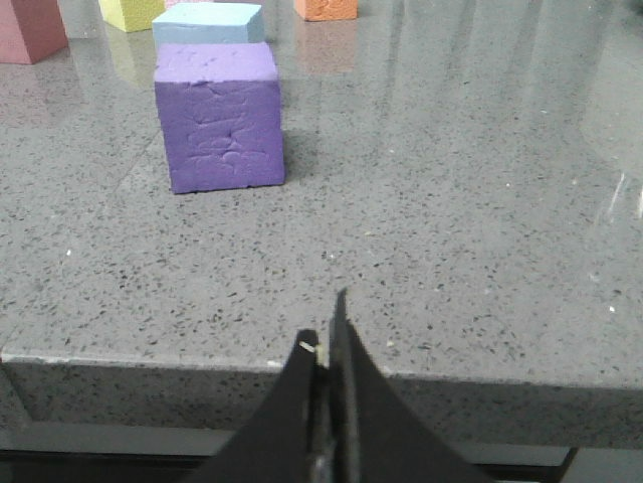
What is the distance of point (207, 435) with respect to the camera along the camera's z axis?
0.627ft

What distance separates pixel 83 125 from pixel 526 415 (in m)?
0.305

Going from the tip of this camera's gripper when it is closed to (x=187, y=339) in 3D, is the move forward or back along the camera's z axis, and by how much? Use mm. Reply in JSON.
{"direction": "forward", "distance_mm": 64}

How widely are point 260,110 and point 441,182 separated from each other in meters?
0.105

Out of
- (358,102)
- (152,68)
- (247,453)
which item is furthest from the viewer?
(152,68)

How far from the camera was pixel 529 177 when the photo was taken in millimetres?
276

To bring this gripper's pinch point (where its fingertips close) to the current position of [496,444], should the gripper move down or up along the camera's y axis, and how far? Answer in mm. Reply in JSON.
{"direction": "down", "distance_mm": 47}

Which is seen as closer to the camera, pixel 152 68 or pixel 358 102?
pixel 358 102

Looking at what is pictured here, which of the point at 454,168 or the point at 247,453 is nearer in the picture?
the point at 247,453

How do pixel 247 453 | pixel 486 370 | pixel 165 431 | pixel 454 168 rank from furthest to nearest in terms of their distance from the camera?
pixel 454 168
pixel 165 431
pixel 486 370
pixel 247 453

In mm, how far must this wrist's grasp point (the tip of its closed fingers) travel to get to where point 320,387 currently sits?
21

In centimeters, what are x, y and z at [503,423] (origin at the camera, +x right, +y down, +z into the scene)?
(6.6, 6.9, 17.7)

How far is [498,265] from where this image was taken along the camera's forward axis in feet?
0.706

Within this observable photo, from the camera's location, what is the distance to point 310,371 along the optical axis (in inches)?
3.61

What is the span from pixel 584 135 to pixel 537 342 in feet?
0.642

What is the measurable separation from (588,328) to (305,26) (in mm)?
446

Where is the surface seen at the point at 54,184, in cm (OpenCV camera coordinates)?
(-14.1, -2.4, 26.7)

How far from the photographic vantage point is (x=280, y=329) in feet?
0.605

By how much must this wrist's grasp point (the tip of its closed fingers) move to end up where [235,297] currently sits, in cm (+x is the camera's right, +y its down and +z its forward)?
(-3.6, -0.5, 8.2)

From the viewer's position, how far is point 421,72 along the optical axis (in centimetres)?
41.7

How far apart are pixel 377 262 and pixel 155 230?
4.14 inches

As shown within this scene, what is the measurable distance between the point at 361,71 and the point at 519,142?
16.0cm

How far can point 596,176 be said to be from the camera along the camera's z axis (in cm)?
27.7

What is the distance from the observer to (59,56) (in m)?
0.443

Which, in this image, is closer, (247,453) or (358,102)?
(247,453)

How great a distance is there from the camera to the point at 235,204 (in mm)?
252

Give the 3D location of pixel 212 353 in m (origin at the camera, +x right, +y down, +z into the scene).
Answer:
(-0.037, 0.044, 0.175)
